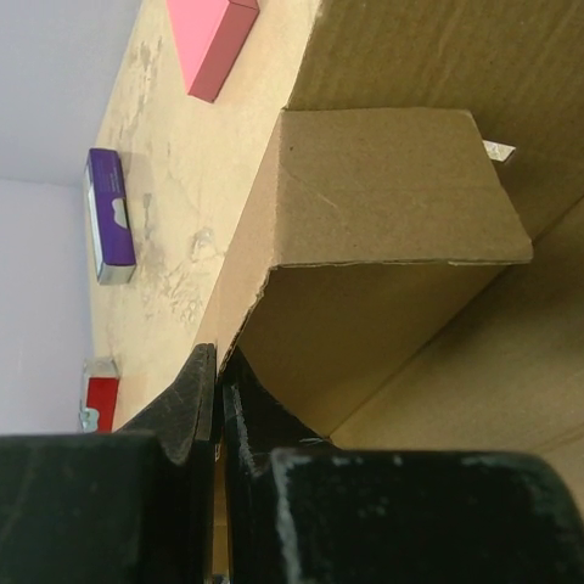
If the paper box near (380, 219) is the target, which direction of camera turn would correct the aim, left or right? right
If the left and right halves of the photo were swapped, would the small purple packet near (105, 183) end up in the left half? no
